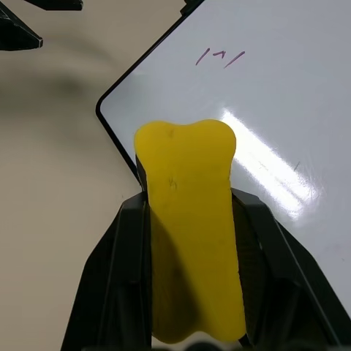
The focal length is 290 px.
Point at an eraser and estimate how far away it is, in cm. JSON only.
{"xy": [191, 242], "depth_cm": 8.1}
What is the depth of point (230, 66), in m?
0.194
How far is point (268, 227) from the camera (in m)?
0.072
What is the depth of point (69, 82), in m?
0.266
